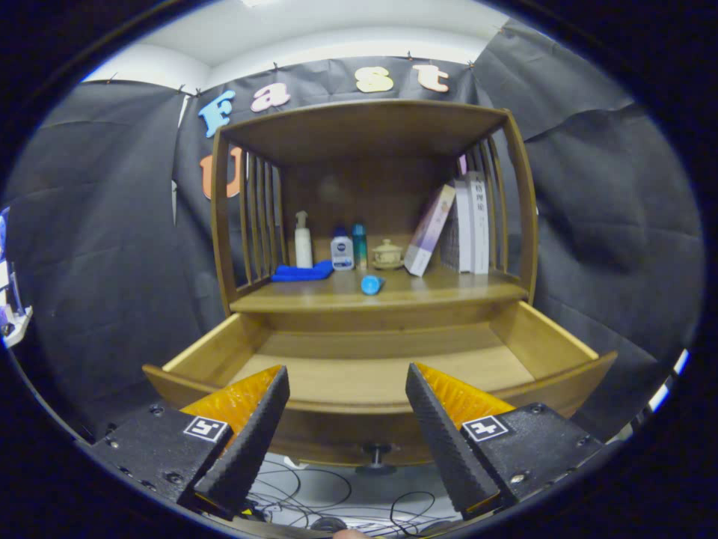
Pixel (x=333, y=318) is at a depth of 0.480 m.
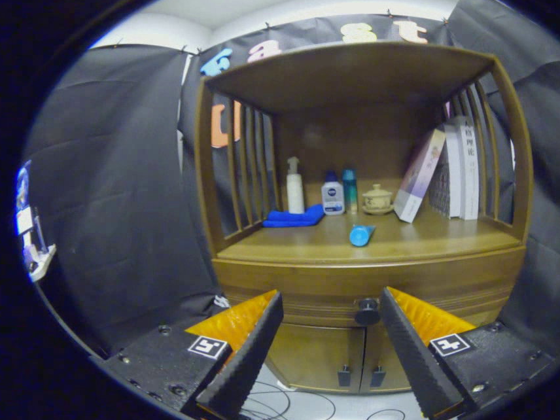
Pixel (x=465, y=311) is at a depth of 0.196 m.
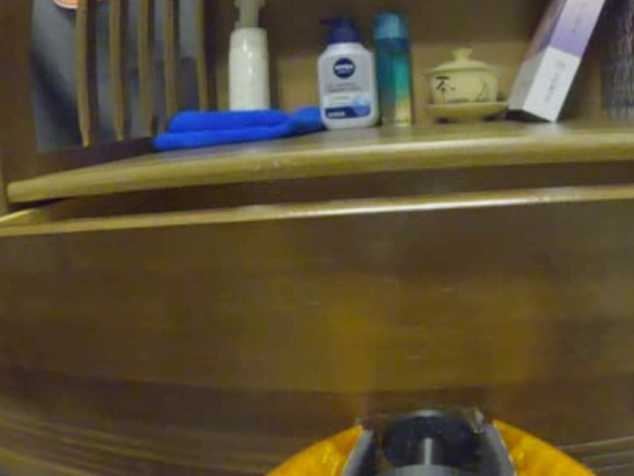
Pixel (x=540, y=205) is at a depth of 0.141 m.
